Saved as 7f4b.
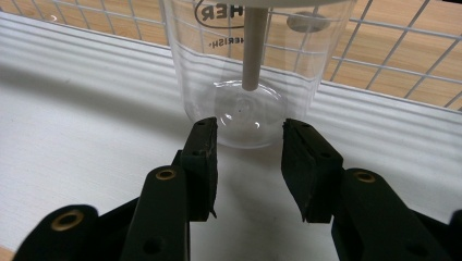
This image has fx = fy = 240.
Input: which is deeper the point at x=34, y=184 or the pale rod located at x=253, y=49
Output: The point at x=34, y=184
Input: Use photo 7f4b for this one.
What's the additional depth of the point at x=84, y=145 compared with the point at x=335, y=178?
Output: 6.2 centimetres
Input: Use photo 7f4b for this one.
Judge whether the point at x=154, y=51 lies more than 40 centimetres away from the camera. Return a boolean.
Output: False
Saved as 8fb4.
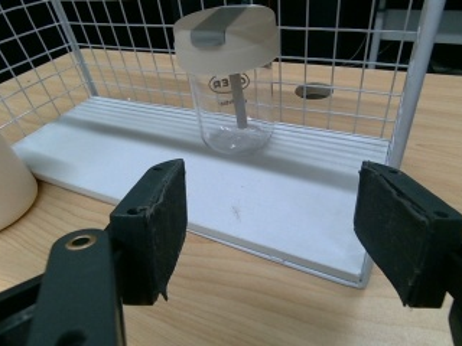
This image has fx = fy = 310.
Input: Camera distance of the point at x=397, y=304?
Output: 18.5 centimetres
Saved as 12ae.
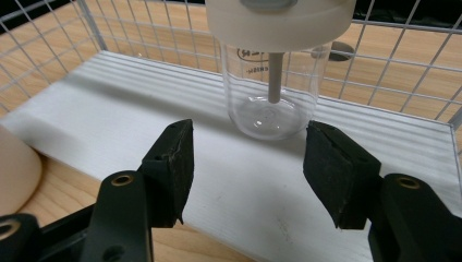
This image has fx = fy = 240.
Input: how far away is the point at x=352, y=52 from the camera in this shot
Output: 29.4 centimetres
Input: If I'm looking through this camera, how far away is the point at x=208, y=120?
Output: 21.1 centimetres
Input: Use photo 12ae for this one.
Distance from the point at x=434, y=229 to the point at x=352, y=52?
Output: 28.9 centimetres
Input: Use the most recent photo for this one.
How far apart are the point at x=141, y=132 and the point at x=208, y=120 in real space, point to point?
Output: 6.0 centimetres
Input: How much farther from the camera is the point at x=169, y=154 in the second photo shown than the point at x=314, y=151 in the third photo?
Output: 21.5 centimetres
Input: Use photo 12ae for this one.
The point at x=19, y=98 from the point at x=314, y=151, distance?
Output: 35.3 centimetres
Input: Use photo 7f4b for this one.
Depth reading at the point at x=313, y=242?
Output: 10.5 centimetres
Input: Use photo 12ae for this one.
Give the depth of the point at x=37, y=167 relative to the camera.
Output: 19.9 centimetres
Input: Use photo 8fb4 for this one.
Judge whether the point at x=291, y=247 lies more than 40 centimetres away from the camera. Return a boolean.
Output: False
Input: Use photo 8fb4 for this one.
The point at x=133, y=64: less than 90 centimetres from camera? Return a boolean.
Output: True
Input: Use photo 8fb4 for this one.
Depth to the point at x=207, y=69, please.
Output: 22.9 centimetres
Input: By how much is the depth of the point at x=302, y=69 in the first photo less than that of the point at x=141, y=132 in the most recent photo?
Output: 12.6 centimetres
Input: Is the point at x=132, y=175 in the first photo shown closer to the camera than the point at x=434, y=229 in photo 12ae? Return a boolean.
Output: False
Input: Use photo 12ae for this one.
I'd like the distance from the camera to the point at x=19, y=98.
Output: 28.7 centimetres
